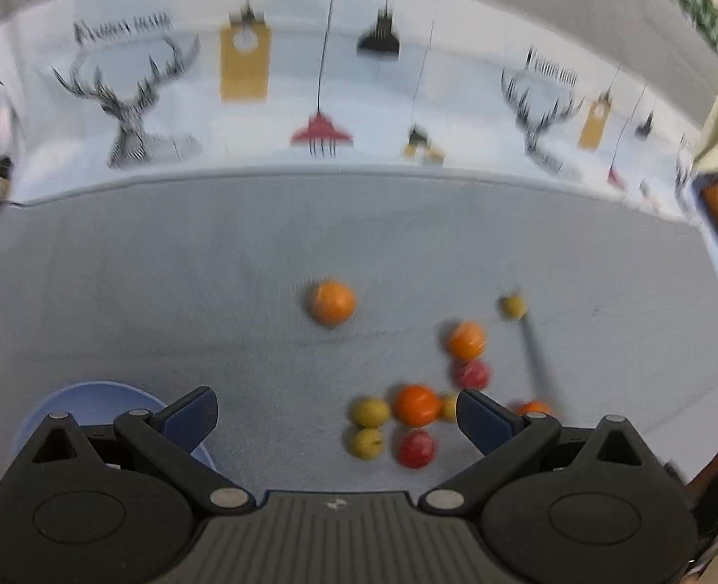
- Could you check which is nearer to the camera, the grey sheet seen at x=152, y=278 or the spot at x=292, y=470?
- the spot at x=292, y=470
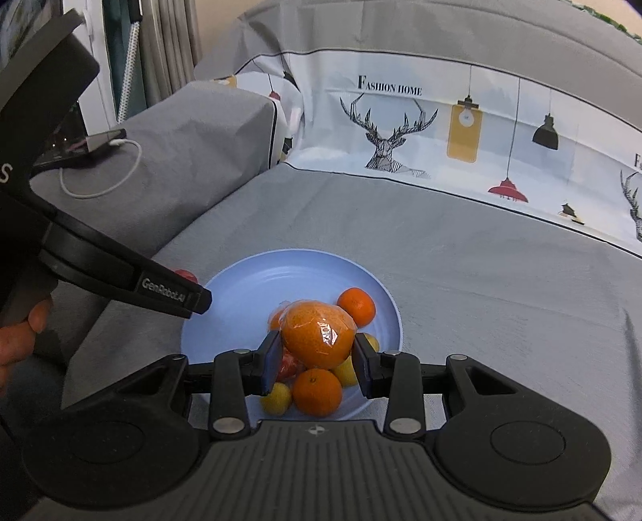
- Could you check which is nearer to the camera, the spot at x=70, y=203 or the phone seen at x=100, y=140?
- the spot at x=70, y=203
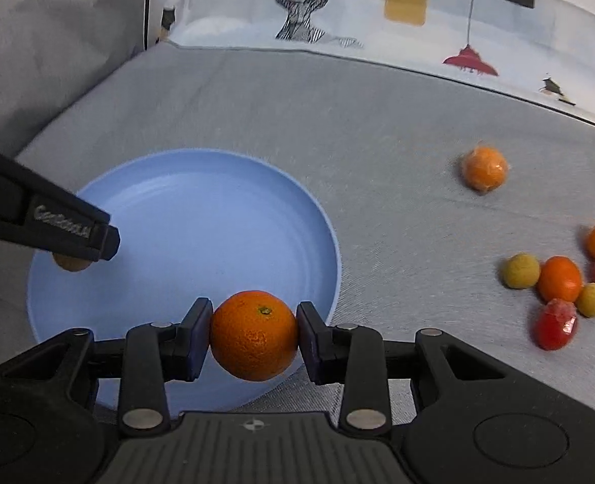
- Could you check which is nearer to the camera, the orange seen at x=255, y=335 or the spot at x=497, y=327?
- the orange seen at x=255, y=335
